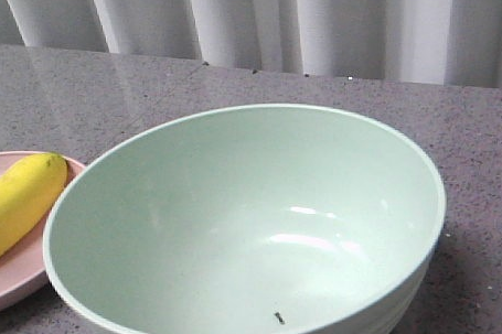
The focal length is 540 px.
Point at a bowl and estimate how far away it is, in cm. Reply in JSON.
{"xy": [238, 235], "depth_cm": 36.5}
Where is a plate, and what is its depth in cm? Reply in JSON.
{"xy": [14, 276], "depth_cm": 37.6}
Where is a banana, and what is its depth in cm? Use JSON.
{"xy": [4, 211], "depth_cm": 39.2}
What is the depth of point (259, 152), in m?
0.357
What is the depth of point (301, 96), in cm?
58.0
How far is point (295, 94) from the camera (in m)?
0.584
